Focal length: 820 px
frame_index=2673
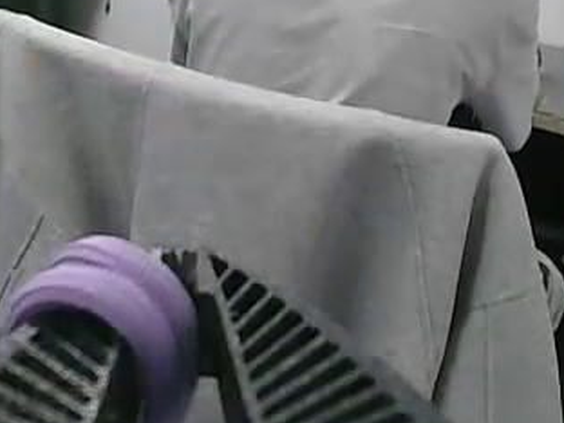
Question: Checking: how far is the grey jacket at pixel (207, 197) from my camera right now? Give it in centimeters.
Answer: 65.6

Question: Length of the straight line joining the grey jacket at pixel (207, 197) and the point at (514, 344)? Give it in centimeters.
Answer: 25.1

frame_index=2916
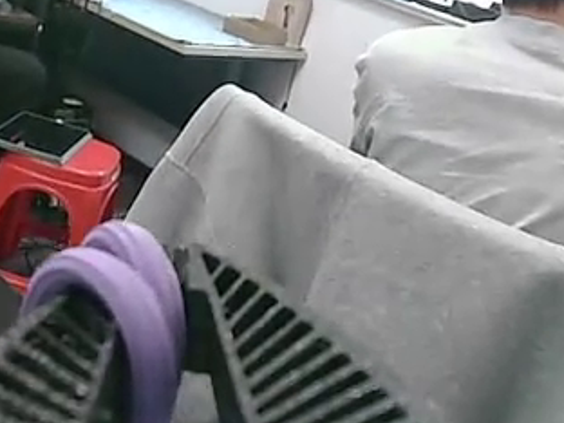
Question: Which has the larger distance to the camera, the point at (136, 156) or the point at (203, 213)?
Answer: point at (136, 156)

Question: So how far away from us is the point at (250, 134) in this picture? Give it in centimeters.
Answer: 81.8

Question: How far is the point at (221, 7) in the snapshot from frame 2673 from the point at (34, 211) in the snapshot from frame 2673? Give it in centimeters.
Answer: 32.6

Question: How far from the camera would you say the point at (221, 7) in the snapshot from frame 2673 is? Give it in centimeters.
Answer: 90.7

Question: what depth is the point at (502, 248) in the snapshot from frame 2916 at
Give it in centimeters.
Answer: 67.8

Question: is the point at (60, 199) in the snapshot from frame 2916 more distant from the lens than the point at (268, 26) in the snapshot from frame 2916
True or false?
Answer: False

